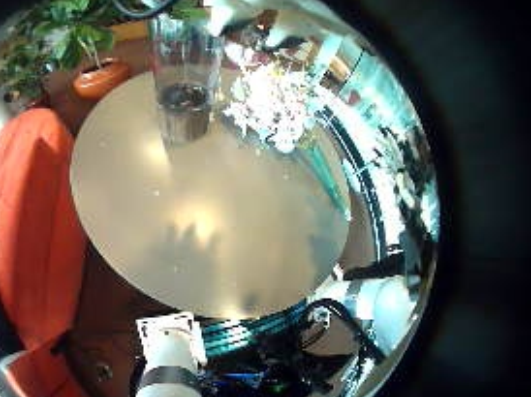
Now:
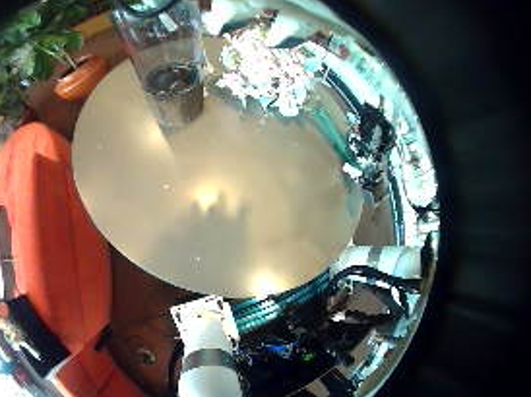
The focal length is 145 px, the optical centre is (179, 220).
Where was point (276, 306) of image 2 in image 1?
[248, 334]
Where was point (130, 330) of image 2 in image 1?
[92, 340]
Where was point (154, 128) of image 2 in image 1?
[157, 139]
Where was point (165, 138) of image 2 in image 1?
[166, 150]
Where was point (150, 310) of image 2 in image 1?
[115, 324]
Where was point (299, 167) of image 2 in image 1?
[286, 200]
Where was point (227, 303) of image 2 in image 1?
[198, 323]
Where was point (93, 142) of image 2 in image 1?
[98, 139]
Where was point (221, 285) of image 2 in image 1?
[195, 303]
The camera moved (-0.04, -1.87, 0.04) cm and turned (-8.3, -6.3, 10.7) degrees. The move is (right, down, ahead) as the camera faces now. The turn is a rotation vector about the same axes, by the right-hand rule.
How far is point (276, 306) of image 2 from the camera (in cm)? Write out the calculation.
Same point in image 1: (248, 334)
Lens distortion: too large to triangulate
Depth by eye ≈ 30.0 cm
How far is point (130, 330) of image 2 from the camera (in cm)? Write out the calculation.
Same point in image 1: (92, 340)
Lens distortion: too large to triangulate
Depth by eye ≈ 100.9 cm
